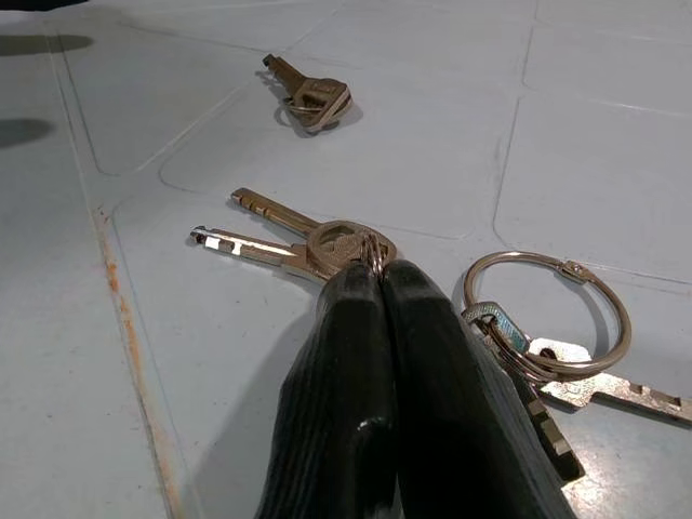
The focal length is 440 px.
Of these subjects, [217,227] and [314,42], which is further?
[314,42]

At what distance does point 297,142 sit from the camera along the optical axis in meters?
0.156

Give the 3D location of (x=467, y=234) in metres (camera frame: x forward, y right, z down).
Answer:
(0.129, 0.035, -0.006)

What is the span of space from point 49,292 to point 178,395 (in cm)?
4.6

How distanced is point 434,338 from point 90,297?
0.085 meters

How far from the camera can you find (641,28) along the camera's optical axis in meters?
0.270

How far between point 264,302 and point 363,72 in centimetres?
12.9

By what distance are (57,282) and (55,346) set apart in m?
0.020

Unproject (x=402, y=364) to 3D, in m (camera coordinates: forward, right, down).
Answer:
(0.071, 0.009, 0.018)

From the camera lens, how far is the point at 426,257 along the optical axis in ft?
0.396

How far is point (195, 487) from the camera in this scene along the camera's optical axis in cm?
8.0

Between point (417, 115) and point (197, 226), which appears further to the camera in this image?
point (417, 115)

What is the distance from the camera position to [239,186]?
138 millimetres

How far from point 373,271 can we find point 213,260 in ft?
0.141

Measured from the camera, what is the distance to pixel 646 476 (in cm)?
8.5

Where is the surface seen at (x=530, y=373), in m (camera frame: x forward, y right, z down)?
(0.094, 0.039, 0.026)

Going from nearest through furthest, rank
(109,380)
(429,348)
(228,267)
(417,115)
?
(429,348) < (109,380) < (228,267) < (417,115)

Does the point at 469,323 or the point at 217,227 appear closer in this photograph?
the point at 469,323

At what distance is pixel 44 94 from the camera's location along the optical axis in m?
0.173

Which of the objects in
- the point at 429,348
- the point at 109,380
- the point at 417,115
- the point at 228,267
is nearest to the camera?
the point at 429,348

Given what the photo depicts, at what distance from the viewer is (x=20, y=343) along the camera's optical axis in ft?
0.322

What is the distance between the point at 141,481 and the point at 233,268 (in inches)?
2.09

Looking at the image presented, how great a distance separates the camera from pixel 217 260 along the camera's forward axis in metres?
0.118
